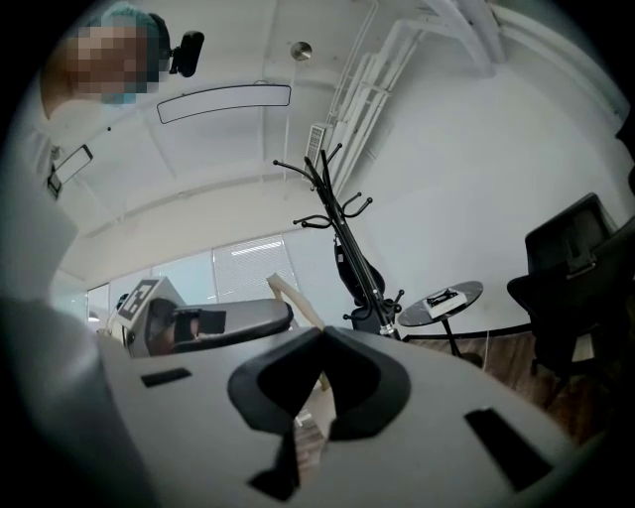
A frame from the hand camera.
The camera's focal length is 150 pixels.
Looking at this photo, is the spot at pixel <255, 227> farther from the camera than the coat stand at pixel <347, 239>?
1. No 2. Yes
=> 2.
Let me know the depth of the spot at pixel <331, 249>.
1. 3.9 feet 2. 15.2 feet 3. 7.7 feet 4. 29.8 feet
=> 3.
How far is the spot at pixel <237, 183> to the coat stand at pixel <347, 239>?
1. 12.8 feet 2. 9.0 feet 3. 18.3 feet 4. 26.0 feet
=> 2.
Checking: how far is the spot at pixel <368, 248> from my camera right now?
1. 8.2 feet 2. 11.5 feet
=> 1.
